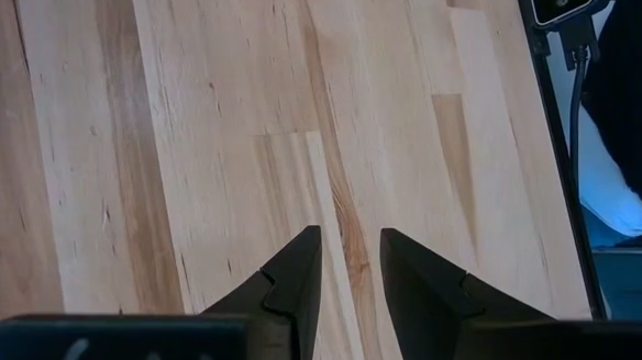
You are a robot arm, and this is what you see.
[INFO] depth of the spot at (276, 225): 18 cm
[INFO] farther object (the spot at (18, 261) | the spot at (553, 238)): the spot at (553, 238)
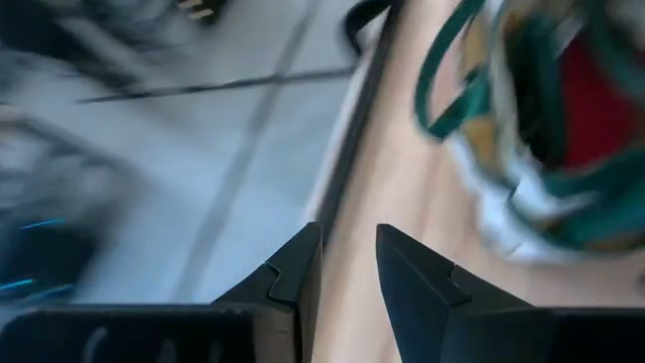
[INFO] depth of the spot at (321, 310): 34 cm
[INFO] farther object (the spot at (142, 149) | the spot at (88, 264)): the spot at (142, 149)
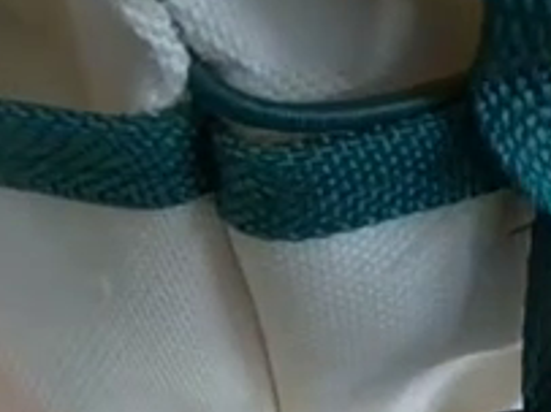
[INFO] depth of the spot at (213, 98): 8 cm
